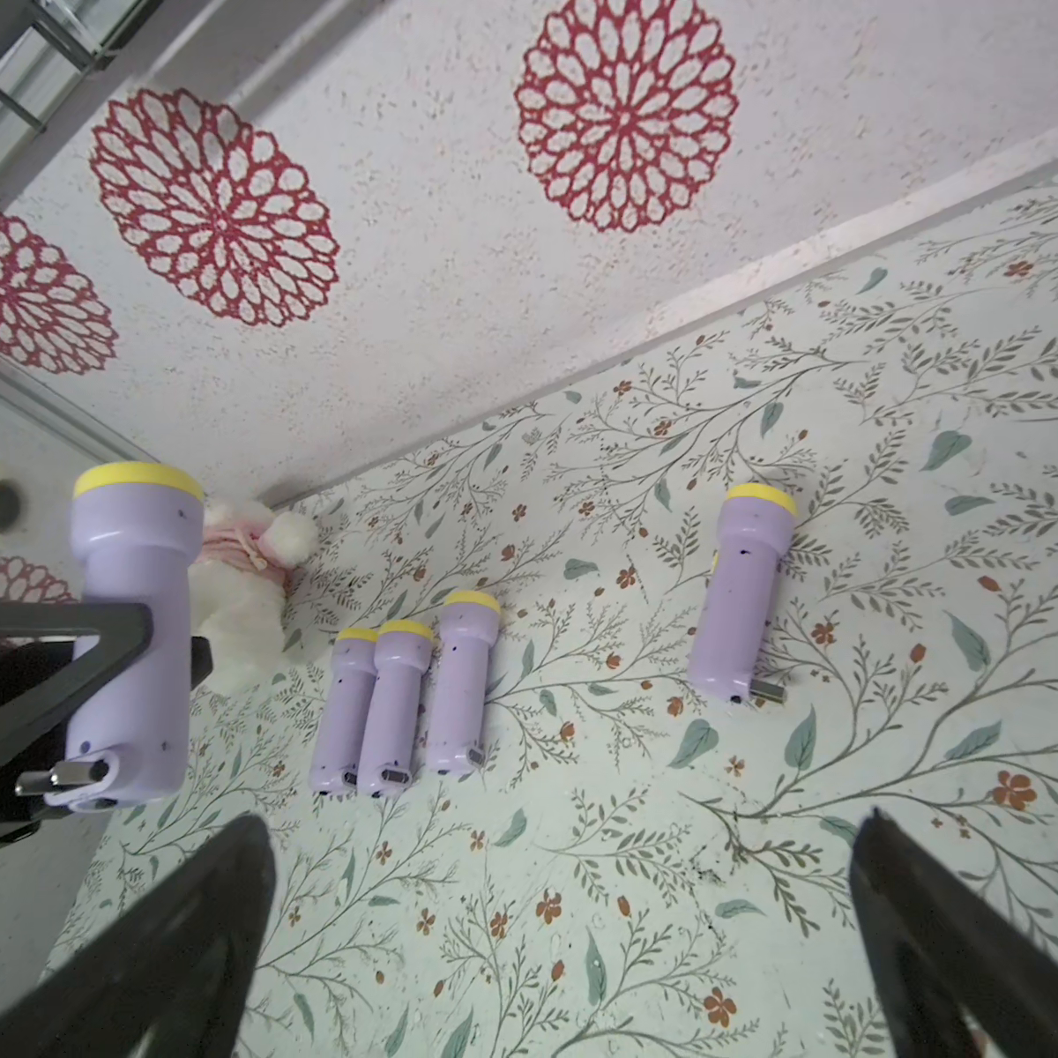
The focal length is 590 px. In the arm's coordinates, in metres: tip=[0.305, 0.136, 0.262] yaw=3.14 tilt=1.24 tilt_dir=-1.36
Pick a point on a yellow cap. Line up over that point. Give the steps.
Yellow cap: pixel (150, 475)
Going straight down, the gripper lands at: (882, 993)
Offset right in the image ≈ -0.175 m
Offset up in the image ≈ 0.143 m
Image right, in the arm's axes = (cos(yaw), sin(yaw)) = (cos(3.14), sin(3.14)) = (-1.000, 0.002)
Image up, in the arm's axes = (-sin(yaw), cos(yaw)) = (-0.002, -1.000)
Move = offset right · image right + offset up · image up = -0.175 · (-1.000, 0.002) + 0.143 · (-0.002, -1.000) = (0.175, -0.143) m
Target = tip + move = (0.305, 0.136) + (0.175, -0.143) = (0.480, -0.007) m
Length of the move = √(0.175² + (-0.143)²) = 0.226 m
Already lined up (within 0.02 m)? 0.226 ≥ 0.02, so no
